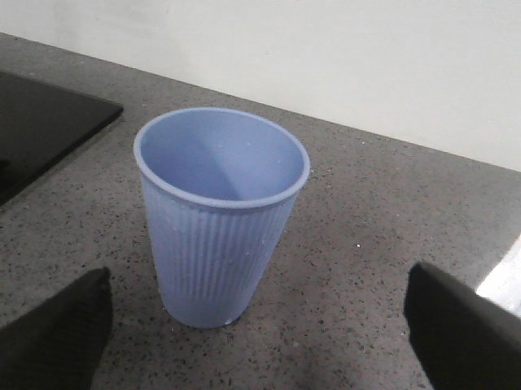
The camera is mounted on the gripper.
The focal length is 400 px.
In the pointing direction, the distance still to close between the jaws and the ribbed light blue cup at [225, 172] is one hundred twenty-seven millimetres.
The lateral correction needed for the ribbed light blue cup is to the left.
